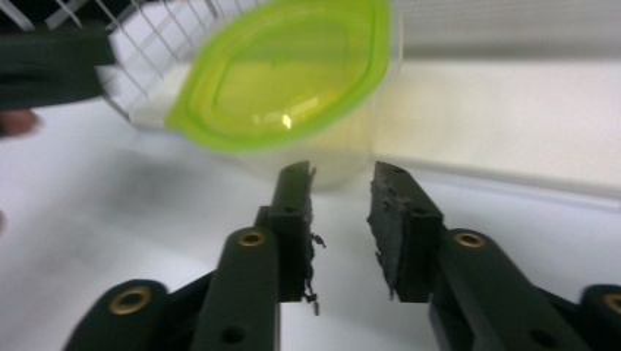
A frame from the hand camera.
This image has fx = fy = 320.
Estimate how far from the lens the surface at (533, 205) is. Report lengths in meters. 0.15 m.
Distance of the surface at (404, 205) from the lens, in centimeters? 8 cm.
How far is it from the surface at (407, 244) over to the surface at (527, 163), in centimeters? 10 cm.
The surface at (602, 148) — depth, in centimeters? 14 cm.
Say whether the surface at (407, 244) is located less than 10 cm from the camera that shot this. Yes.
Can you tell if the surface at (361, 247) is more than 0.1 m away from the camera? Yes.
